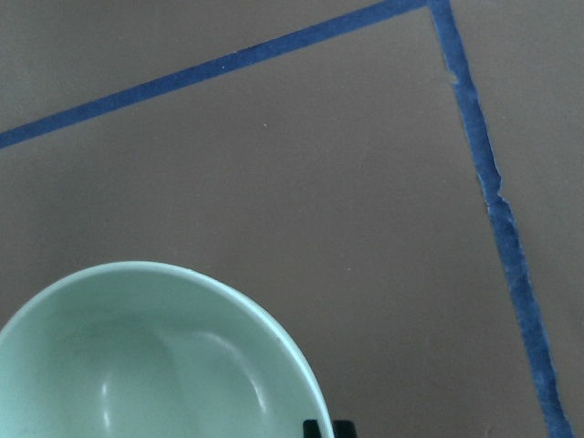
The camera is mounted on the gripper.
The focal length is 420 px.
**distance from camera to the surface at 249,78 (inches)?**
8.9

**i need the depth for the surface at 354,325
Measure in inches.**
8.0

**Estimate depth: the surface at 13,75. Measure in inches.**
10.5

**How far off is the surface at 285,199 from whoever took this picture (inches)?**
8.5

